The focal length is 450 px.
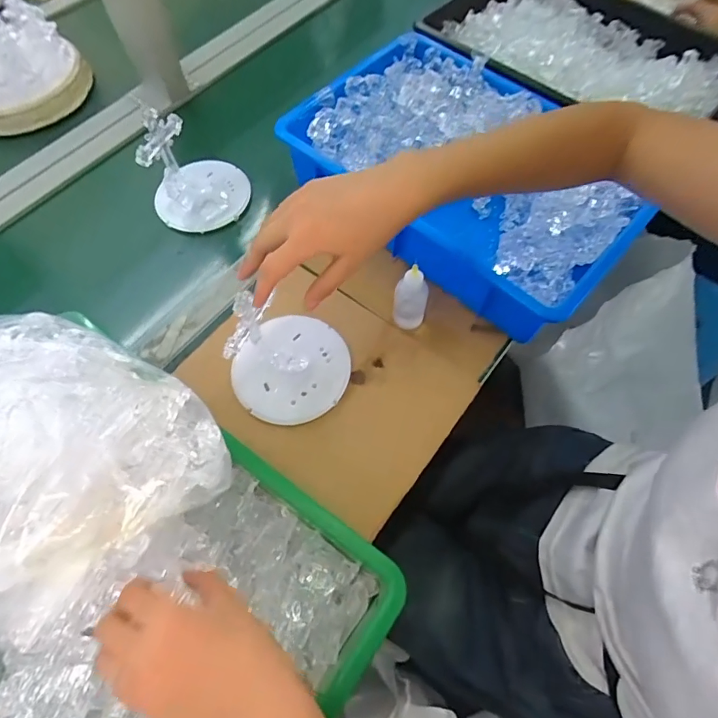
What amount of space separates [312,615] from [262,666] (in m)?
0.088

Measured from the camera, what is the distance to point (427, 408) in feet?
1.629

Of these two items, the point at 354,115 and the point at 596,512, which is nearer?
the point at 596,512

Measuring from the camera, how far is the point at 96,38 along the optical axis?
74.7 centimetres

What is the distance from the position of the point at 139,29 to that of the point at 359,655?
831 mm

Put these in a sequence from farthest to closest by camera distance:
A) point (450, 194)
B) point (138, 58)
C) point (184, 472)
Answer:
point (138, 58)
point (450, 194)
point (184, 472)

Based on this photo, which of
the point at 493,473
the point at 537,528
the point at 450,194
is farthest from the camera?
the point at 493,473

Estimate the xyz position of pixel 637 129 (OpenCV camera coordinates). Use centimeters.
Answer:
(21.6, -17.8, 35.1)

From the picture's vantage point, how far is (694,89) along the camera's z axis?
0.583 meters

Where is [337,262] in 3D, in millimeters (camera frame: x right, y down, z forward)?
(-17, -73, 343)

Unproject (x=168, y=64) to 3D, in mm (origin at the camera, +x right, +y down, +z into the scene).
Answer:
(-295, -455, 698)

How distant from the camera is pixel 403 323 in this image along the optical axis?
20.68 inches

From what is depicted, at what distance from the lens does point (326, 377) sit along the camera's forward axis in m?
0.503

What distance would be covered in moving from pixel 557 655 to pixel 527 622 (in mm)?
37

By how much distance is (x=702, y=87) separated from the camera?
0.590 m

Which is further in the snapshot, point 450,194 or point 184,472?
point 450,194

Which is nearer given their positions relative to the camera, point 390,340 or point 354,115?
point 390,340

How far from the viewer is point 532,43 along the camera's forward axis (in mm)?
632

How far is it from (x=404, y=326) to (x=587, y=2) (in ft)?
1.930

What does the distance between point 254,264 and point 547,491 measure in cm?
40.9

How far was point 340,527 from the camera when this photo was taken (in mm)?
358

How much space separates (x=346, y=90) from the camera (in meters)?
0.597

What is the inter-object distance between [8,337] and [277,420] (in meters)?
0.243
